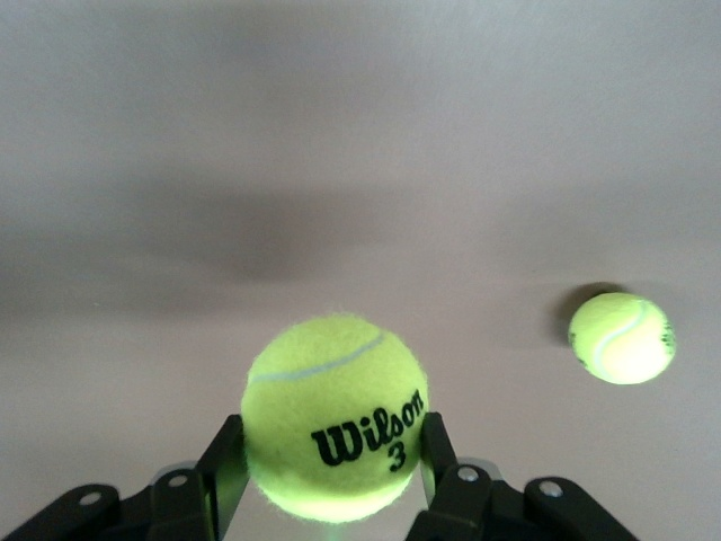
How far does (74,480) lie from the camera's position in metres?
0.49

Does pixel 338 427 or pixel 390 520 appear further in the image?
pixel 390 520

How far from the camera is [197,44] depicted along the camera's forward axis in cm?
25.3

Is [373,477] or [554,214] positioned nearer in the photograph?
[373,477]

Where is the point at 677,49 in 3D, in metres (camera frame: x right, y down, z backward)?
(0.182, -0.129, -0.250)

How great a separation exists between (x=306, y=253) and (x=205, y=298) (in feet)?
0.31

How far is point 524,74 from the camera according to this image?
0.26m

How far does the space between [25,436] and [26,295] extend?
0.19 meters

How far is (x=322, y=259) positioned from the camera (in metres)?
0.33

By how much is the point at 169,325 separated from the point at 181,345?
2.3 centimetres

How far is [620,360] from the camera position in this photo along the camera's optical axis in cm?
30.3

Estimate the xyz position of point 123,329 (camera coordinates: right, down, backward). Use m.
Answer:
(-0.204, 0.049, -0.369)

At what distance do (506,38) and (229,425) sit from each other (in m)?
0.25

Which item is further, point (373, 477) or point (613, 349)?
point (613, 349)

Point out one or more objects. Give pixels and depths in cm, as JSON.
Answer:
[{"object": "yellow-green Wilson tennis ball", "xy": [335, 410], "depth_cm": 12.2}]

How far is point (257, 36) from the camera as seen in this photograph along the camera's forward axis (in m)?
0.25

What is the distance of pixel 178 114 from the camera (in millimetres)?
274

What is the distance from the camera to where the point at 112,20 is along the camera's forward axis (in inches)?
9.74
